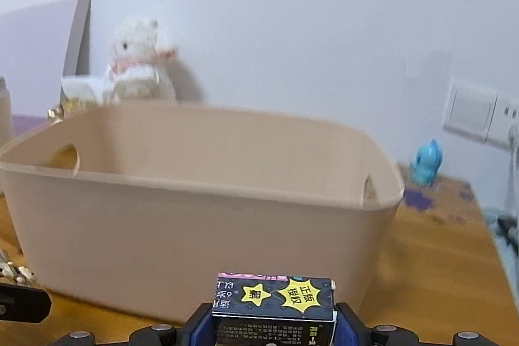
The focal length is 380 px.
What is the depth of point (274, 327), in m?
0.130
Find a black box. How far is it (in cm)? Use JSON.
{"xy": [287, 313], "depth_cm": 13.0}
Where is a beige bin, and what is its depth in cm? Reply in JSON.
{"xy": [131, 203], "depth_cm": 19.8}
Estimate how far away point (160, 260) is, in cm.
22.1
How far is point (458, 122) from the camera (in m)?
0.585
